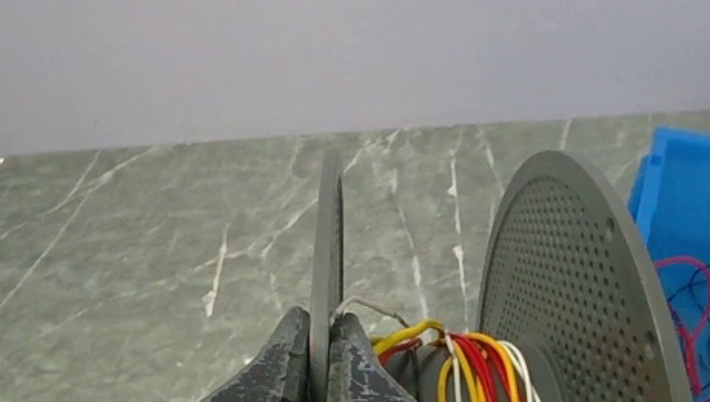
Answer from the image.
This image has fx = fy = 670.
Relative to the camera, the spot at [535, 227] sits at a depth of 20.9 centimetres.
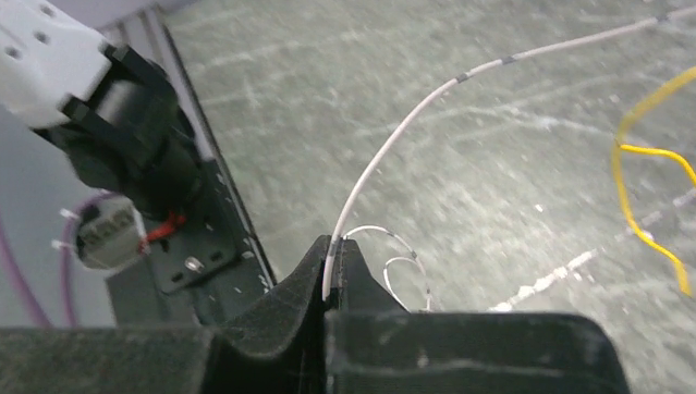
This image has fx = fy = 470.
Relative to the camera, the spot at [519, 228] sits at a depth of 35.9 centimetres.
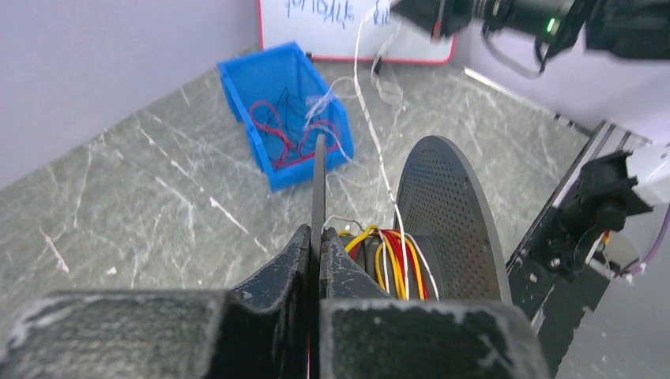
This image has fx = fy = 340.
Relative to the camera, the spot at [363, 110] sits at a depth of 69.9 centimetres.
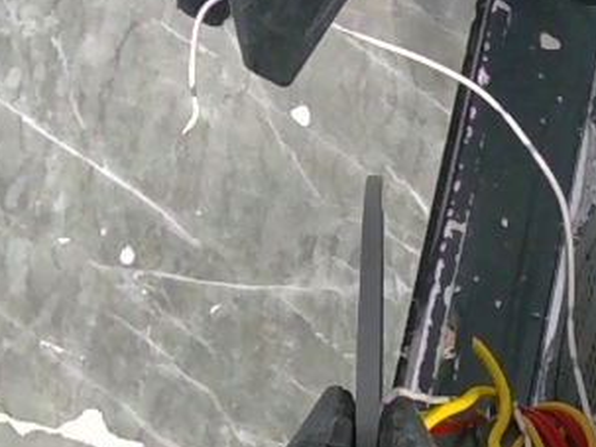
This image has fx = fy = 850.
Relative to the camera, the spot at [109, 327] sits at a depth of 39.8 centimetres.
